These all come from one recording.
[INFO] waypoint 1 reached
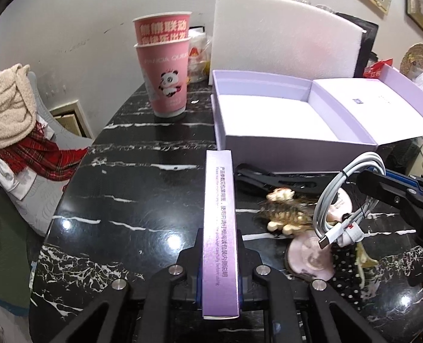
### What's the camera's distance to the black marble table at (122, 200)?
It's 18.8 centimetres away.

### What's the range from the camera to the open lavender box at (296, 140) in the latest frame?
The camera is 17.5 centimetres from the open lavender box at (296, 140) in the latest frame.

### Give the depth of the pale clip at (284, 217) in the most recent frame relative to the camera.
It's about 15.2 centimetres away.

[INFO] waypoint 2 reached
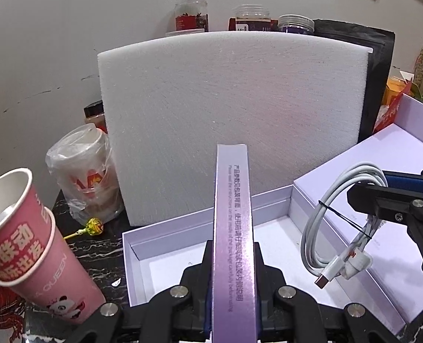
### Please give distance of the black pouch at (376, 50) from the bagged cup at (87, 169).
About 42.4 centimetres apart.

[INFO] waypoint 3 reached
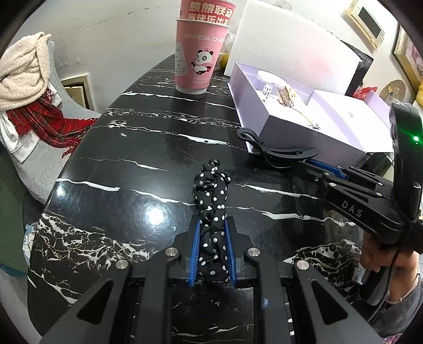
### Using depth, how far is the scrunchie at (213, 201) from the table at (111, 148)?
It's about 12.8 centimetres.

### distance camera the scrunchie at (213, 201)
Close to 12.0 centimetres.

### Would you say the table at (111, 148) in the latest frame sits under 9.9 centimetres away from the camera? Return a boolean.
False

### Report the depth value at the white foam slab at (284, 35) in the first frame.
Estimated at 29.1 centimetres.

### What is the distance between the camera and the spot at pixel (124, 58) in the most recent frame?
Around 45.3 centimetres.

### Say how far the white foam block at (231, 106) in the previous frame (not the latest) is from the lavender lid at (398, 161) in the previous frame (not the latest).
approx 23.5 centimetres

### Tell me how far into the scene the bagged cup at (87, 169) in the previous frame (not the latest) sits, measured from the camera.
Close to 27.2 centimetres.

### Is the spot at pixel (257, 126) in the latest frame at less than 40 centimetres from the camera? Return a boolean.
True

